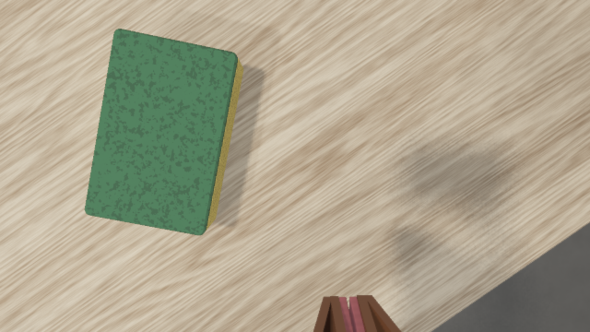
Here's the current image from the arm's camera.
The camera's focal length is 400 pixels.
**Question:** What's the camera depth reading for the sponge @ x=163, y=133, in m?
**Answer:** about 0.210 meters

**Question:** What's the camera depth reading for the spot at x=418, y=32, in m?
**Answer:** about 0.250 meters

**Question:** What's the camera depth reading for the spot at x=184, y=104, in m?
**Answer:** about 0.209 meters

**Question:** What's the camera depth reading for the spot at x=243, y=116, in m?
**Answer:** about 0.250 meters

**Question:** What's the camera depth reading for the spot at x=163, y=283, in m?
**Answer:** about 0.256 meters

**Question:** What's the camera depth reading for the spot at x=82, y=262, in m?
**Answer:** about 0.253 meters

